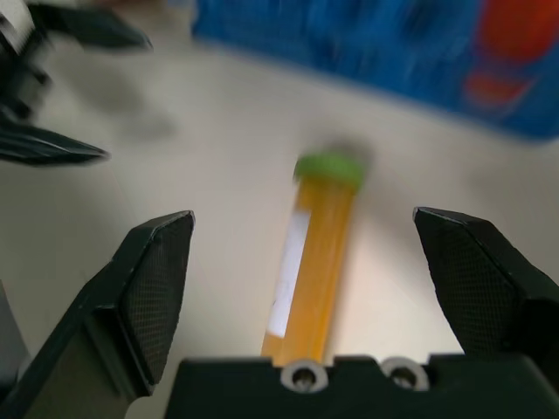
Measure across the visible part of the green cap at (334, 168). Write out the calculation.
Physical size ~ 3.3 cm
Edge pixels: (298, 162), (364, 173)
Size in the image = sqrt((364 - 298)**2 + (173 - 162)**2) = 67 px
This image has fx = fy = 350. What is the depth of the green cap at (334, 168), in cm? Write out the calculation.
Distance from the camera = focal length * physical size / size in the image = 350 * 3.3 / 67 = 17.2 cm
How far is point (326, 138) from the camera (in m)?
0.191
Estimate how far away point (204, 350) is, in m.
0.185
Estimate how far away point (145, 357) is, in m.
0.068
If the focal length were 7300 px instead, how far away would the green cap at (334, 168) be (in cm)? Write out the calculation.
Distance from the camera = focal length * physical size / size in the image = 7300 * 3.3 / 67 = 359.6 cm
